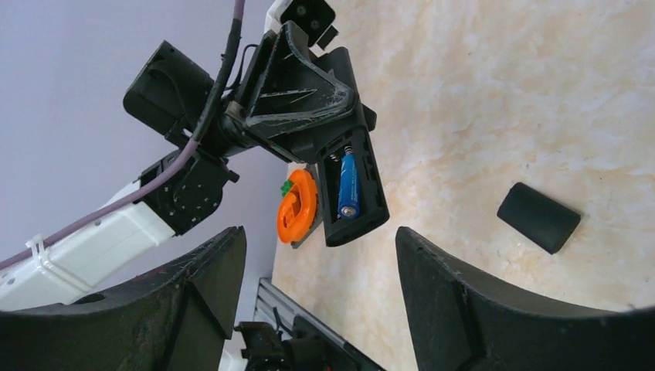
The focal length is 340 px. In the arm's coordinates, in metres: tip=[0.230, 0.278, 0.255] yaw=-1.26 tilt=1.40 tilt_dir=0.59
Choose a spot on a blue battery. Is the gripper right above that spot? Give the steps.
Blue battery: pixel (348, 185)
Where the gripper would land: (575, 270)
Error right in the picture ≈ -0.003 m
Error up in the picture ≈ 0.028 m
Picture right, in the arm's axes = (cos(yaw), sin(yaw)) = (cos(-1.26), sin(-1.26)) = (0.306, -0.952)
Picture up, in the arm's axes = (-sin(yaw), cos(yaw)) = (0.952, 0.306)
Move = error right · picture right + error up · picture up = -0.003 · (0.306, -0.952) + 0.028 · (0.952, 0.306) = (0.026, 0.011) m
New position = tip + move = (0.230, 0.278) + (0.026, 0.011) = (0.256, 0.289) m
Distance to move = √(0.026² + 0.011²) = 0.028 m
Lined up (within 0.02 m)? 0.028 ≥ 0.02, so no
